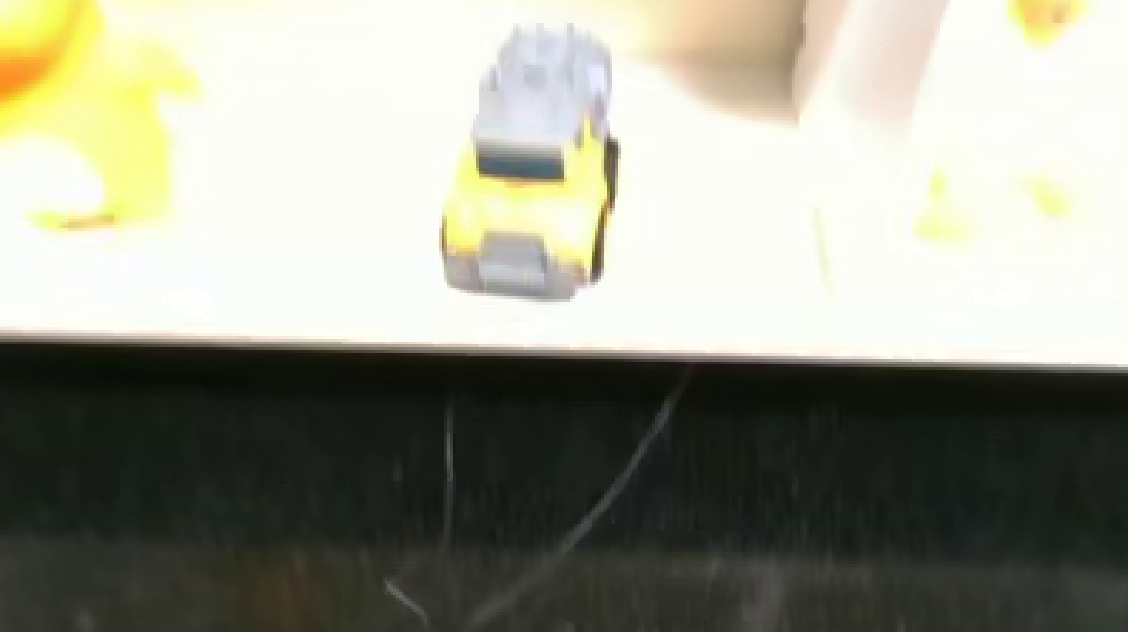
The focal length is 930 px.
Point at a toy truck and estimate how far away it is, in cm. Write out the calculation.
Position in the image: (528, 206)
Endpoints: (514, 295), (558, 31)
Apparent size = sqrt((558 - 514)**2 + (295 - 31)**2) = 268 px
Actual size ~ 9.8 cm
Distance from the camera = focal length * actual size / apparent size = 930 * 9.8 / 268 = 34.0 cm
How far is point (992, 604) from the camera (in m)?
0.381
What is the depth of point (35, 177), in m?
0.346
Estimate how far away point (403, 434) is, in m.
0.438
